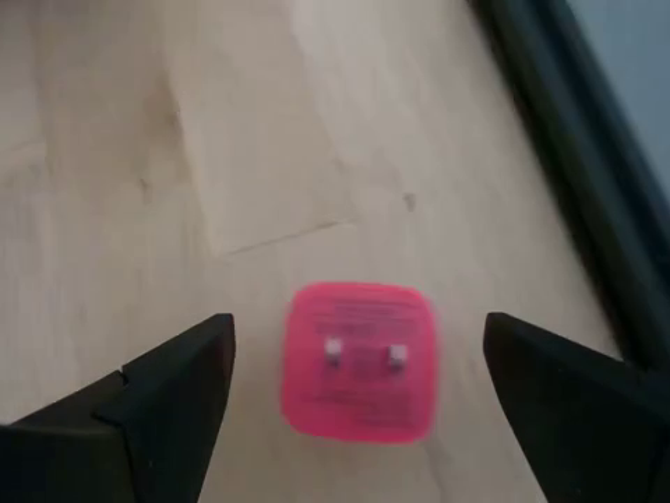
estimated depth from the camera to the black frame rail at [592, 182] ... 0.136 metres
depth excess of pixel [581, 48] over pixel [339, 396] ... 0.045 metres
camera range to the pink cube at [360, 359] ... 0.098 metres
